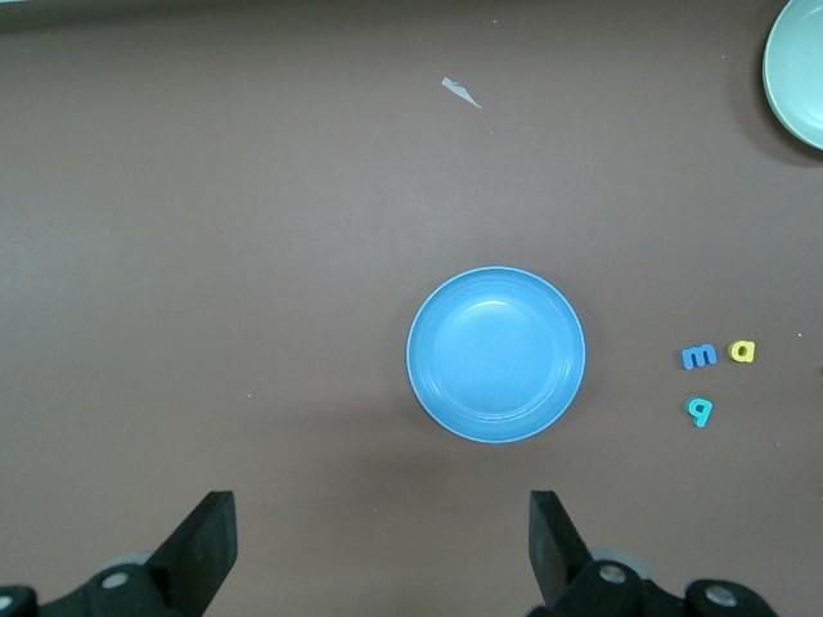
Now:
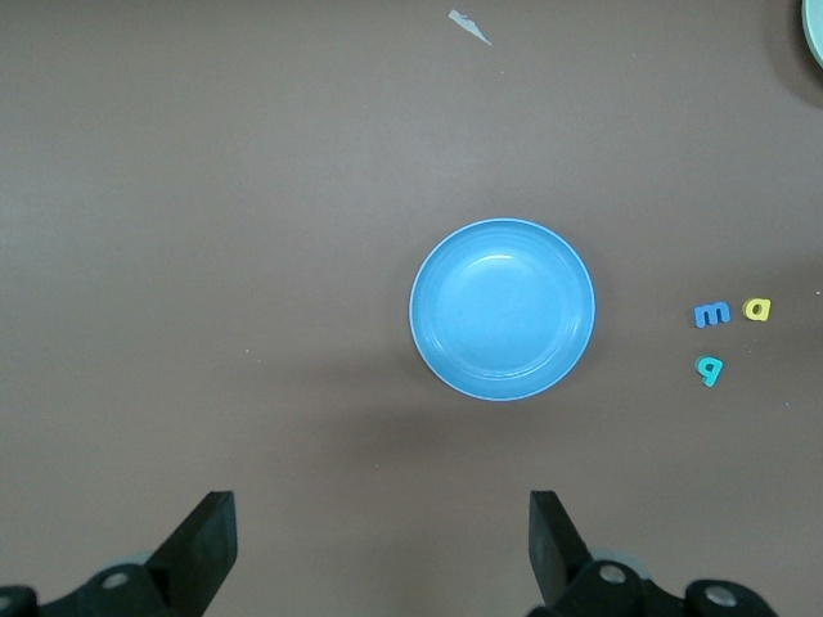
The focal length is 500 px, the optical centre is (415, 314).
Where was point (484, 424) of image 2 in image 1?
[481, 467]
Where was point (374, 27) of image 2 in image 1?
[373, 93]
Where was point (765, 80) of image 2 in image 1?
[735, 138]
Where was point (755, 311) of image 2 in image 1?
[740, 353]
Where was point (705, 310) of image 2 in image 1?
[692, 352]
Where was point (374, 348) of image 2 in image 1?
[373, 392]
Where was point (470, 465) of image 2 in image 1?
[467, 509]
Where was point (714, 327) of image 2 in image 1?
[702, 368]
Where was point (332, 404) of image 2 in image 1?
[331, 447]
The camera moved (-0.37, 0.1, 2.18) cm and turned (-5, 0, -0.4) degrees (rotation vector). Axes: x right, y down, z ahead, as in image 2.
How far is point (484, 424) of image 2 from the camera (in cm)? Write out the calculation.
In image 1: (481, 467)
Lens distortion: small
With the camera's turn undone = (481, 467) rotated by (5, 0, 0.4) degrees = (479, 421)
Disparity in x = 479 − 484 = -5 px, too small to triangulate
Estimated depth ≈ 57.5 cm
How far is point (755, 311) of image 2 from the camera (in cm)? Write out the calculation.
In image 1: (740, 353)
Lens distortion: small
With the camera's turn undone = (740, 353) rotated by (5, 0, 0.4) degrees = (739, 312)
Disparity in x = 739 − 755 = -16 px
Pixels from centre = 739 − 415 = 324 px
Depth = (focal length × move right − pixels from centre × move ahead) ÷ disparity = (500 × (-0.37) − 324 × 2.18) ÷ (-16) = (-185 − 706.32) ÷ (-16) = -891.32 ÷ (-16) = 55.7 cm
